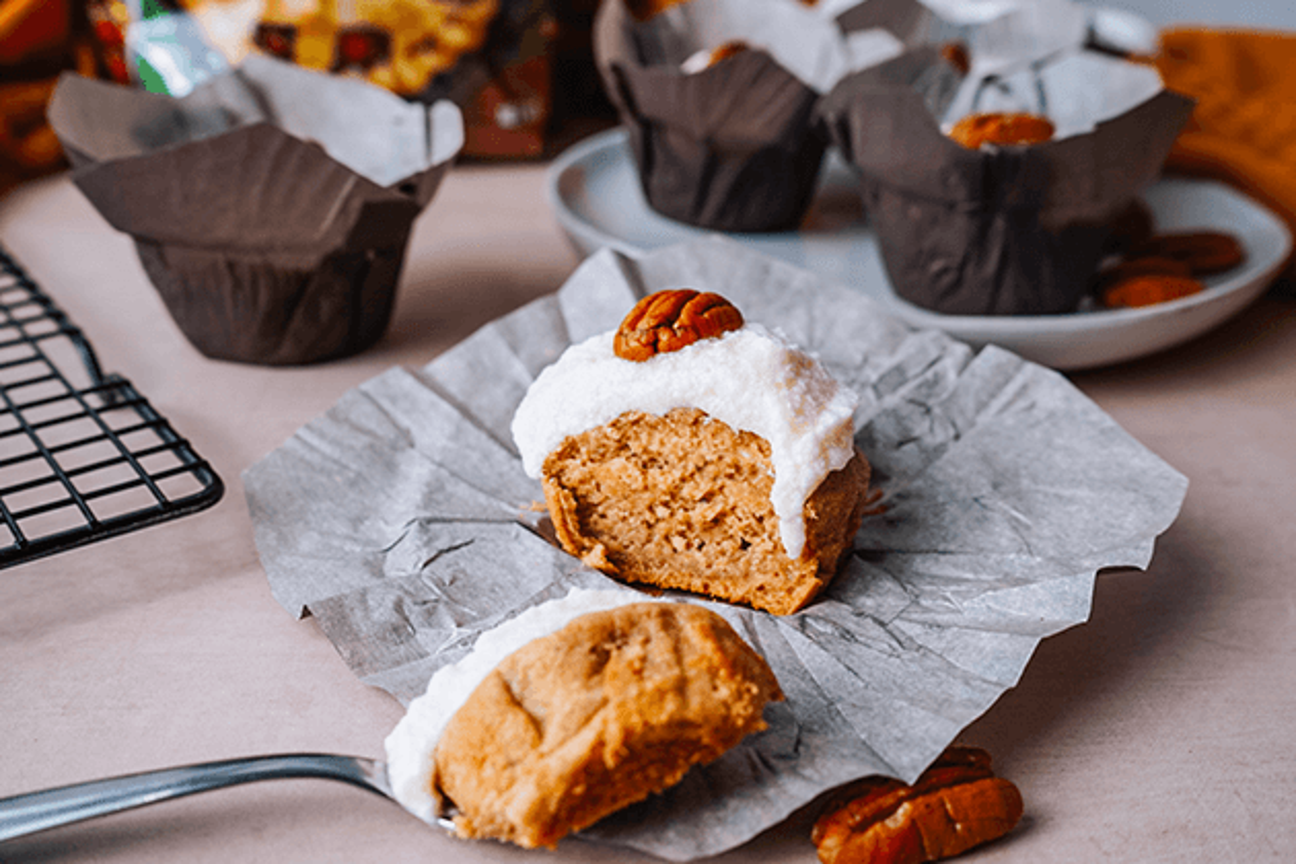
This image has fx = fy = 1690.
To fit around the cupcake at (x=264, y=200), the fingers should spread 3.1 in.
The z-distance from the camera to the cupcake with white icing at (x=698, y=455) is 12.2 in.
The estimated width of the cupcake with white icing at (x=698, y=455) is 2.5 in.
